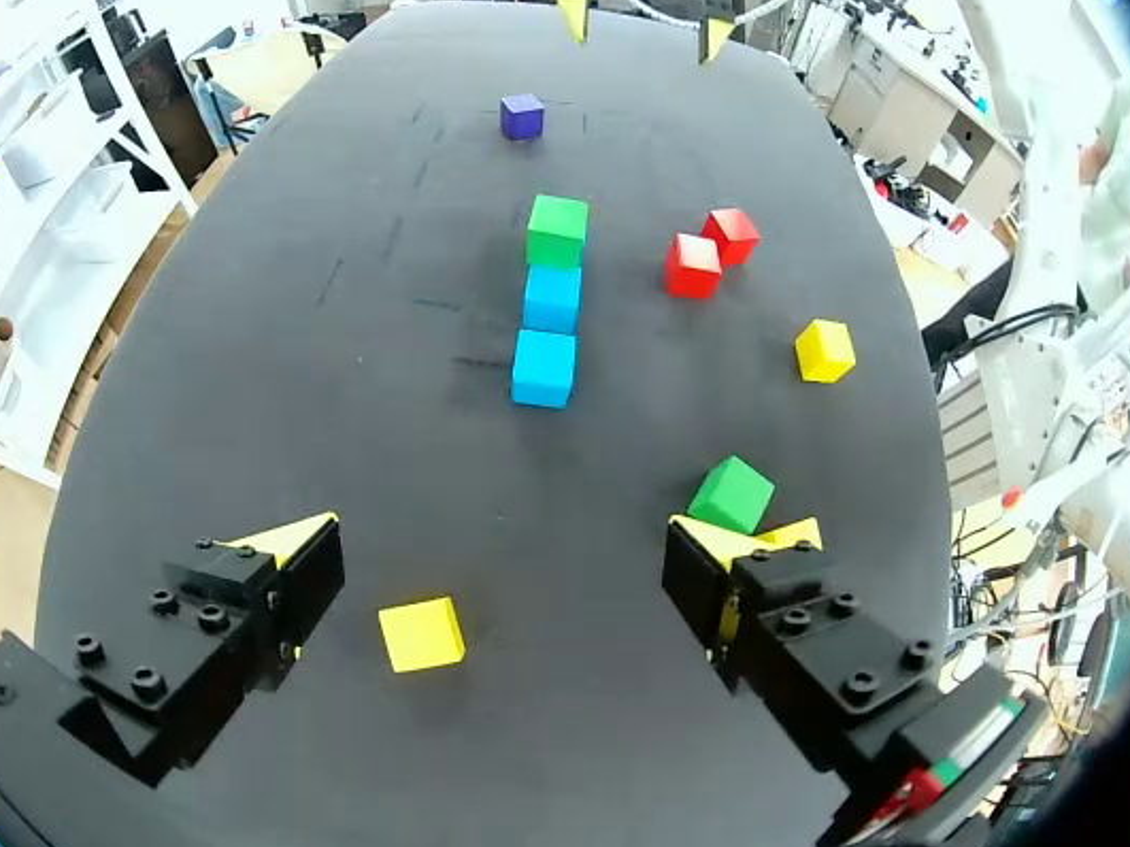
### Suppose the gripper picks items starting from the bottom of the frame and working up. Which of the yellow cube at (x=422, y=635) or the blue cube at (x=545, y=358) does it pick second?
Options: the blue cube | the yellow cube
the blue cube

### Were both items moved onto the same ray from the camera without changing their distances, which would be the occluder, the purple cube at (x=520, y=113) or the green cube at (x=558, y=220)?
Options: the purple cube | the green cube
the green cube

